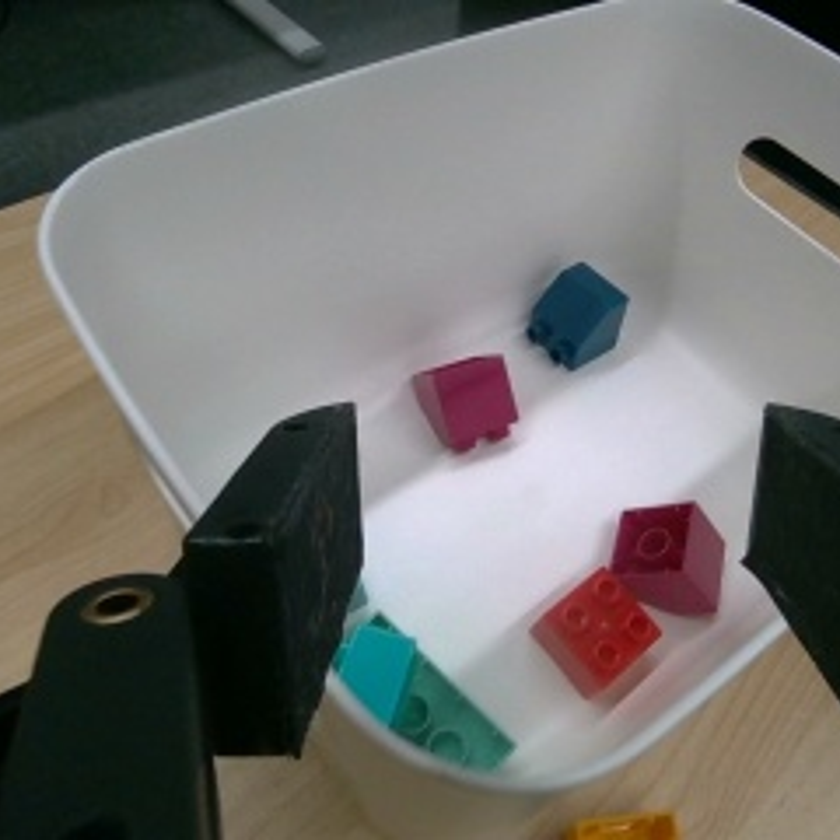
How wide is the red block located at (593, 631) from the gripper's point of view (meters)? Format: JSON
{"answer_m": 0.034}
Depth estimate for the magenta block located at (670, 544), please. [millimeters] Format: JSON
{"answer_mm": 274}
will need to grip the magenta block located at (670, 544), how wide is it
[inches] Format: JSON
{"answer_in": 1.7}
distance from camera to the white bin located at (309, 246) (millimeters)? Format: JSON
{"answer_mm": 250}
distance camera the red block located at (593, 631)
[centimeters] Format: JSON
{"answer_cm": 26.1}
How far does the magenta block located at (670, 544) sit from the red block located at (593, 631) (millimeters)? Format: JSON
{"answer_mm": 43}
